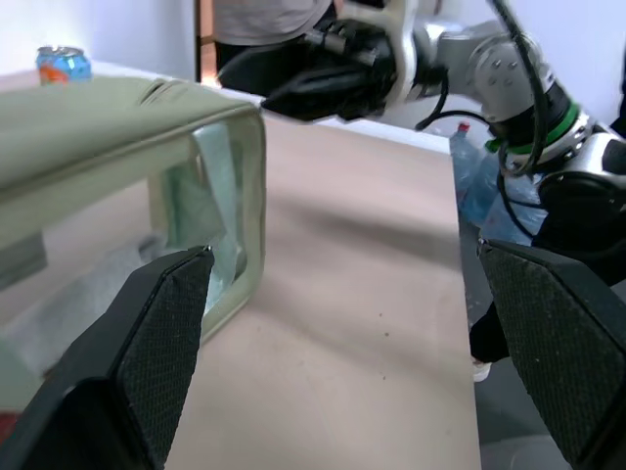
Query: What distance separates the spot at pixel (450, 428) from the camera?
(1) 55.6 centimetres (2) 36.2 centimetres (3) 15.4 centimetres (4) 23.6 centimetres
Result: 4
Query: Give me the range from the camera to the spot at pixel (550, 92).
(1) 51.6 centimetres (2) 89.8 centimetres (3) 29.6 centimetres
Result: 3
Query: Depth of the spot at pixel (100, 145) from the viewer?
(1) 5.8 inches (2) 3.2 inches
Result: 1
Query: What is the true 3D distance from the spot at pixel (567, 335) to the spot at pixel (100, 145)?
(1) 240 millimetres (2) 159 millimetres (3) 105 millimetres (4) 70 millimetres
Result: 2
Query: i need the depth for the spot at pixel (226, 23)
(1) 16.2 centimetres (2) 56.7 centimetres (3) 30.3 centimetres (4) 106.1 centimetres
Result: 4
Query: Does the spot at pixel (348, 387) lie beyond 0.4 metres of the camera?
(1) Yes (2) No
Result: 2
